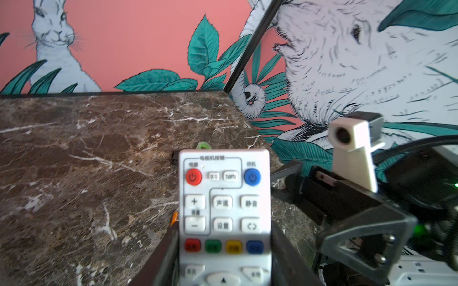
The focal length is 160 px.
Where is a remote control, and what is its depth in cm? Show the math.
Position in the image: (225, 178)
Opposite edges: (179, 217), (270, 217)
Size in pixels = 270 - 179 = 91 px
Actual size: about 4.8 cm
Depth = focal length * actual size / size in pixels = 160 * 4.8 / 91 = 8.4 cm
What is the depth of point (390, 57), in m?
0.491
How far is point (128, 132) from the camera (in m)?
0.436
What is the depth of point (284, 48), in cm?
68.9
